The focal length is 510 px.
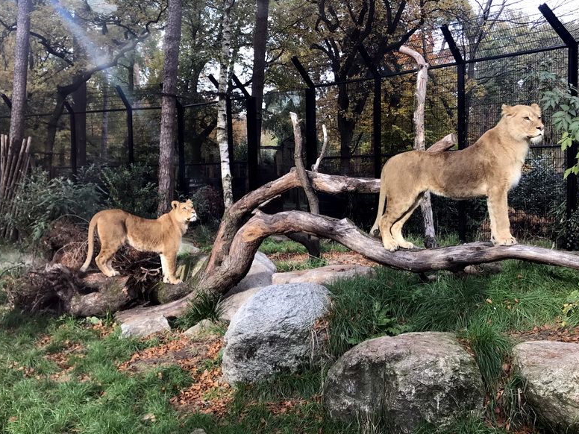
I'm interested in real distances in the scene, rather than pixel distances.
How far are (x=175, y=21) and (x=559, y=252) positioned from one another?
9857 millimetres

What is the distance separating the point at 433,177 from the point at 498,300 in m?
1.35

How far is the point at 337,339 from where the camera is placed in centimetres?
475

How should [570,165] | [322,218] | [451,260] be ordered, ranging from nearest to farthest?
[451,260]
[322,218]
[570,165]

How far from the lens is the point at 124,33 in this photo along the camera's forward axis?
2000cm

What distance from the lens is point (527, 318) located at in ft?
14.8

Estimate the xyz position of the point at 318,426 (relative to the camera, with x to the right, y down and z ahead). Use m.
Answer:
(0.24, 1.67, 4.05)

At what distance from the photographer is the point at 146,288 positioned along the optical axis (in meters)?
7.21

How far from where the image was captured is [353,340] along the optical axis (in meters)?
4.64

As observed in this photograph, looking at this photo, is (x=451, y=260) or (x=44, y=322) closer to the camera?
(x=451, y=260)

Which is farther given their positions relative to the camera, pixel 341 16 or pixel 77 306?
pixel 341 16

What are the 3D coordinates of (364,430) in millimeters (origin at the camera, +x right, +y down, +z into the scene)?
(560, 1592, 3772)

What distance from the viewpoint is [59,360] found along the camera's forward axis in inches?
233

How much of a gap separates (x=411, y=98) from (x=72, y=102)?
14315mm

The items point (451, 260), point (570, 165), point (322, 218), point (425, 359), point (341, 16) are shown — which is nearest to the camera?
point (425, 359)

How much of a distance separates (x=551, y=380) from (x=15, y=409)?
177 inches

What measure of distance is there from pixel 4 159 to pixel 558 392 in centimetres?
1339

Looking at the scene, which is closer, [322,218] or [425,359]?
[425,359]

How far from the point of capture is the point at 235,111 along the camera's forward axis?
49.5ft

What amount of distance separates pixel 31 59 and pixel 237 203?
18060 mm

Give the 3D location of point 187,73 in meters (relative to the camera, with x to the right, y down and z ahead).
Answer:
(-3.65, -5.17, 18.40)

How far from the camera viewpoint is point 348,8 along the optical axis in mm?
16269

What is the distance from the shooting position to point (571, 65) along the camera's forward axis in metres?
7.45
